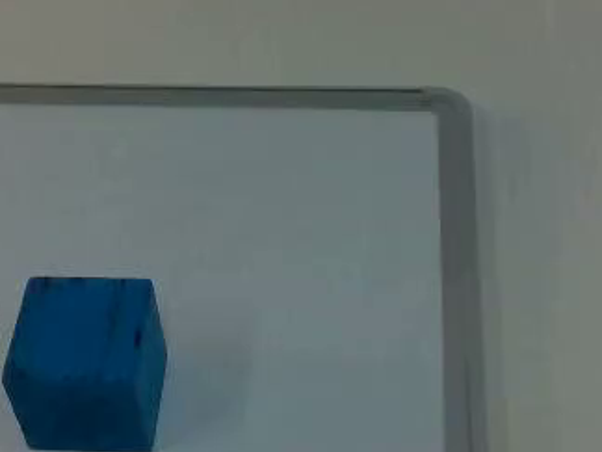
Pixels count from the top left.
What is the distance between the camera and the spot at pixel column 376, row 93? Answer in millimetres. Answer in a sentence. The range from the camera to the spot at pixel column 376, row 93 is 589 mm.
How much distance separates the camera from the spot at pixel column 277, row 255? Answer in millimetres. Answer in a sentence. The z-distance from the camera to the spot at pixel column 277, row 255 is 512 mm.
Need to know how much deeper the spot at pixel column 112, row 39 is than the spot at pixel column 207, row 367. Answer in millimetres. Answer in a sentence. The difference in camera distance, the spot at pixel column 112, row 39 minus the spot at pixel column 207, row 367, is 165 mm.
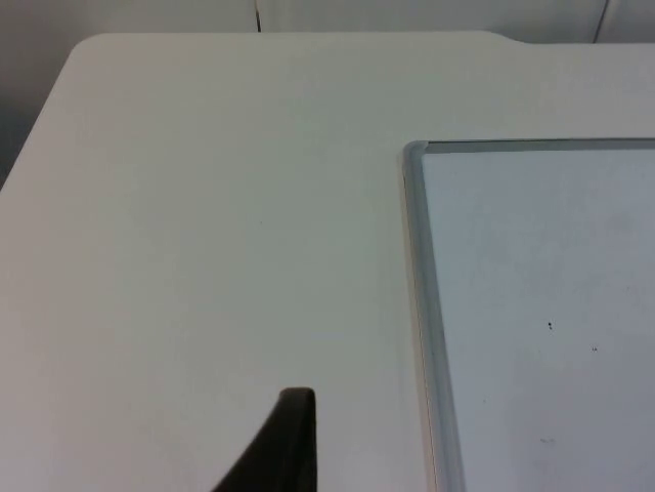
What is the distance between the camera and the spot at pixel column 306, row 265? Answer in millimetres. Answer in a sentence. The range from the camera to the spot at pixel column 306, row 265 is 501 mm.
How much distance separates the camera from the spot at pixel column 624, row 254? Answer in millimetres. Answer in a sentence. The z-distance from the camera to the spot at pixel column 624, row 254 is 505 mm.
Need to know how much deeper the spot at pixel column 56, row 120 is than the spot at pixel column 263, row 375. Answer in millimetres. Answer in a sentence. The difference in camera distance, the spot at pixel column 56, row 120 minus the spot at pixel column 263, row 375, is 192 mm.
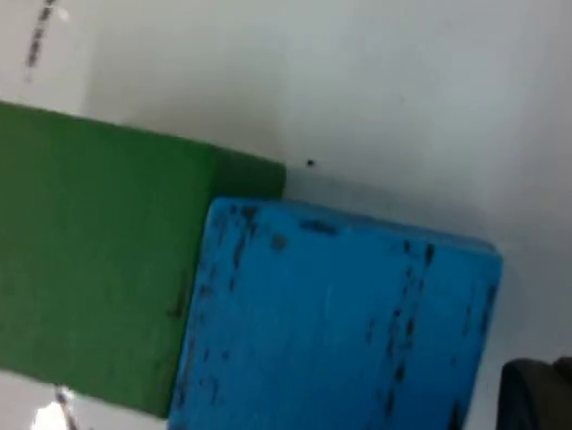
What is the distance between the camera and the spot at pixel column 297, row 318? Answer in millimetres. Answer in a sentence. The range from the camera to the spot at pixel column 297, row 318 is 111 mm.
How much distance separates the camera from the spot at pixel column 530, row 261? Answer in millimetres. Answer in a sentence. The z-distance from the camera to the spot at pixel column 530, row 261 is 152 mm.
